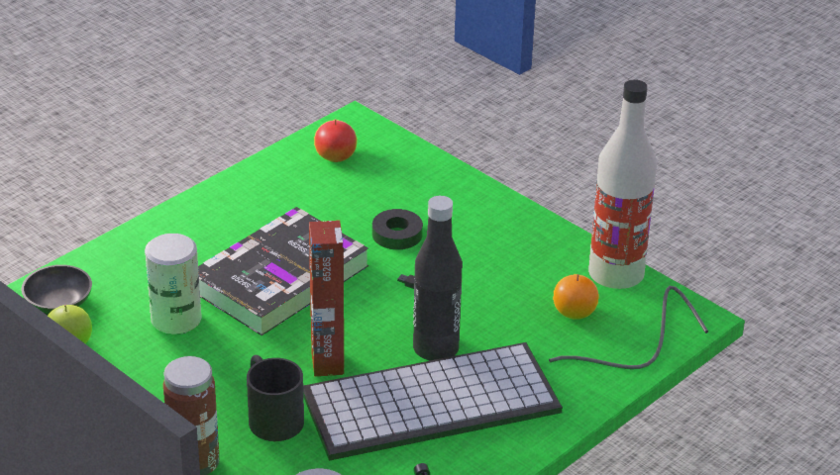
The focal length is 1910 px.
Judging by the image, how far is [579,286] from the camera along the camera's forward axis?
2.495m

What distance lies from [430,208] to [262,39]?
207.4cm

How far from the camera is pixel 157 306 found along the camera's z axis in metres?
2.458

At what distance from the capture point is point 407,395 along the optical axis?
2379 mm

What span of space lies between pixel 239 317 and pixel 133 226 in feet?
0.858

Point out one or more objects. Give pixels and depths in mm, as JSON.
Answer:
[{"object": "book", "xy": [269, 272], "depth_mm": 2543}, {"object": "bowl", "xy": [56, 287], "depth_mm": 2552}]

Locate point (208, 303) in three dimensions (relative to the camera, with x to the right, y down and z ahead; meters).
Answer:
(-0.282, 0.088, 2.538)

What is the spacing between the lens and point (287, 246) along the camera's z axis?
101.90 inches

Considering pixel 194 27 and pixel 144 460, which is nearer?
pixel 144 460

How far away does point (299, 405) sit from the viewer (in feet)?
7.599

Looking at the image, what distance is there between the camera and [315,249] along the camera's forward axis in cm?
230.1

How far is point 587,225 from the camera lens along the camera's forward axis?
3.789 m

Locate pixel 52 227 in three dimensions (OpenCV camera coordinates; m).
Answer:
(-0.722, -0.020, 3.751)

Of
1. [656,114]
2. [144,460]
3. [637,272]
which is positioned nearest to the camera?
[144,460]

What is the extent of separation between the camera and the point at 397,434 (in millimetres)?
2321

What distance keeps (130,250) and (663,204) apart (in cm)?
151.6

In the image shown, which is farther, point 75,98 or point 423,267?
point 75,98

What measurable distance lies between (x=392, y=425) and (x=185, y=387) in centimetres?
28.3
